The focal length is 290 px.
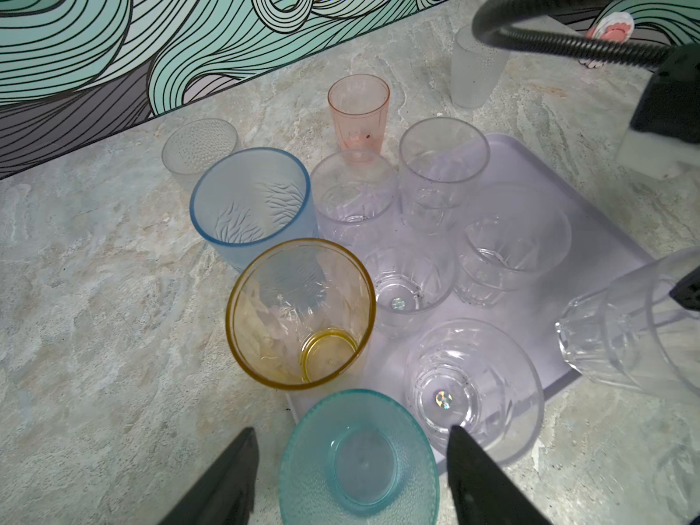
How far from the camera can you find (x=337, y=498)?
14.5 centimetres

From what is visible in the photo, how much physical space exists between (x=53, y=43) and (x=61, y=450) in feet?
1.610

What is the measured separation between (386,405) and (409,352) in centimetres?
13.3

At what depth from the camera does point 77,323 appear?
1.083 feet

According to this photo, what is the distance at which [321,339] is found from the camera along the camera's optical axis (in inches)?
11.51

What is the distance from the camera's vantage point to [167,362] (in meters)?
0.301

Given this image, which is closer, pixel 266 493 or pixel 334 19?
pixel 266 493

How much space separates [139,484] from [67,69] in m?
0.535

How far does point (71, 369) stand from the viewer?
12.05 inches

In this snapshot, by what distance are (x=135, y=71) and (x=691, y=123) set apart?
64.6 cm

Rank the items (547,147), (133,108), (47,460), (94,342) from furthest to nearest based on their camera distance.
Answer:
(133,108)
(547,147)
(94,342)
(47,460)

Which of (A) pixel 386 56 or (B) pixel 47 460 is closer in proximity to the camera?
(B) pixel 47 460

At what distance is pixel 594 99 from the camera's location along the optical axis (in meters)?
0.432

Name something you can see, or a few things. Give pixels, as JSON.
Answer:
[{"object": "teal glass", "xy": [358, 458]}, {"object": "amber glass", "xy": [302, 313]}]

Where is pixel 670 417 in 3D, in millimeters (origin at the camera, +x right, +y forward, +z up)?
(271, 243, -122)

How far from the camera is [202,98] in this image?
548mm

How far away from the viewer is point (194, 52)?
1.646 feet

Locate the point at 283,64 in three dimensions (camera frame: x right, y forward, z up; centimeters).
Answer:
(-12.7, 57.6, 35.4)
